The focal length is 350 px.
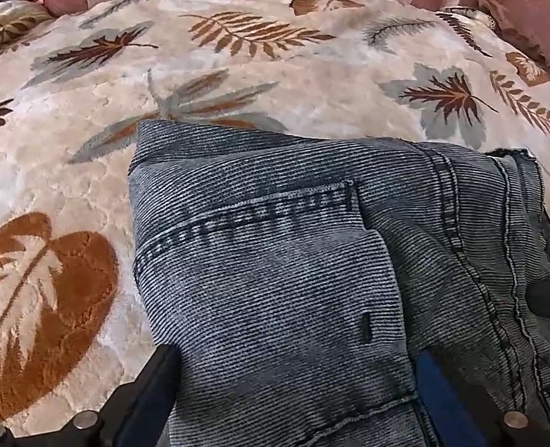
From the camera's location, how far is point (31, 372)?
0.397ft

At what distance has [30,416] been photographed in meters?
0.11

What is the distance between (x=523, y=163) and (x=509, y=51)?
52.9cm

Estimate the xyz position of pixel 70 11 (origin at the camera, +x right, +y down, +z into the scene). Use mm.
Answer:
(-358, -376, 440)

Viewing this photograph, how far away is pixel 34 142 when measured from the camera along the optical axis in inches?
8.58

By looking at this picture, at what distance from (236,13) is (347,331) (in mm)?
425

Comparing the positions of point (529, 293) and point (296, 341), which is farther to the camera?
point (529, 293)

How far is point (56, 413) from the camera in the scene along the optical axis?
0.370ft

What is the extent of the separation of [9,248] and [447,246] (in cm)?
22.9

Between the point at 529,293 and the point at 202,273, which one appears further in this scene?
the point at 529,293

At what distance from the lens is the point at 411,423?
91 mm

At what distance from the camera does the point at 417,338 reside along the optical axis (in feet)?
0.33

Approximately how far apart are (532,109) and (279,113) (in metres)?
0.37

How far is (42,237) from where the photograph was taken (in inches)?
6.65

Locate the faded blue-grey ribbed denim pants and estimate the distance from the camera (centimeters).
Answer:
(299, 264), 11.1 centimeters

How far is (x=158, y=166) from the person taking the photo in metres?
0.14

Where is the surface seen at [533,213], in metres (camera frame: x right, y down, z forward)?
(0.158, -0.010, 0.169)
